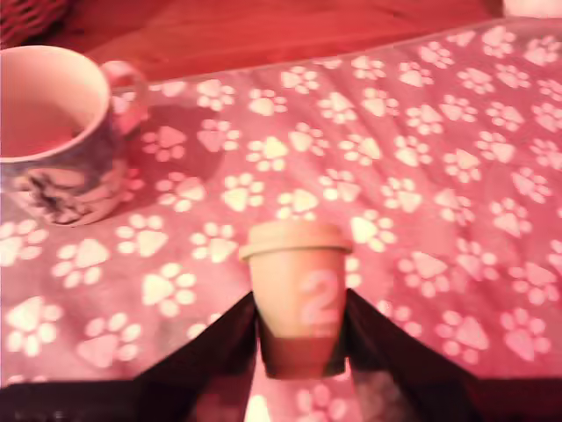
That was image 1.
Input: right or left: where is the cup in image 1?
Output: left
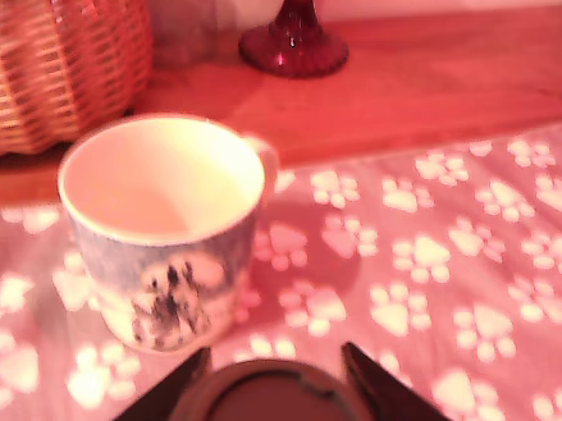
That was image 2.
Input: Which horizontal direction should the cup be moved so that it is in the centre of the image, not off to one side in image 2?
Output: right
